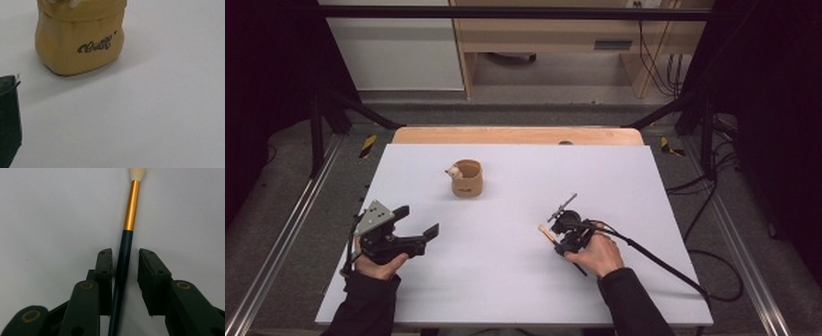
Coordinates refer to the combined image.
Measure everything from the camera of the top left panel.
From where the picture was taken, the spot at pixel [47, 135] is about 23 cm away.
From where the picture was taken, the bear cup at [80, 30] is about 24 cm away.
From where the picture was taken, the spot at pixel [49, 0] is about 23 cm away.
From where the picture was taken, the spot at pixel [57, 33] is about 25 cm away.
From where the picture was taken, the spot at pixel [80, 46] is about 25 cm away.
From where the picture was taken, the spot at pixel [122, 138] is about 23 cm away.
